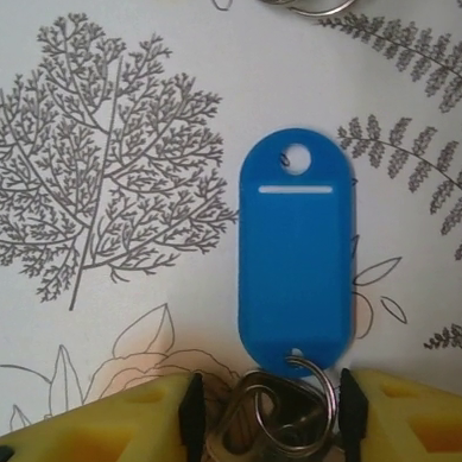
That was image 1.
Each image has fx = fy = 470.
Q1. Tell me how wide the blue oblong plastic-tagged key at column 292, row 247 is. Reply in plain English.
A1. Edge to edge, the blue oblong plastic-tagged key at column 292, row 247 spans 2.3 centimeters.

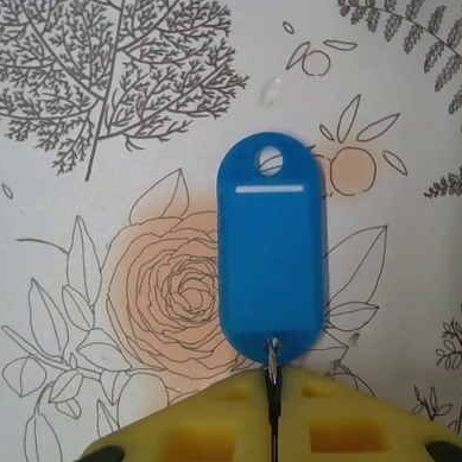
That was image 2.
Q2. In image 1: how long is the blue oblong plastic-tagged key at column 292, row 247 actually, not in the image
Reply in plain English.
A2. The overall length of the blue oblong plastic-tagged key at column 292, row 247 works out to 5.0 centimeters.

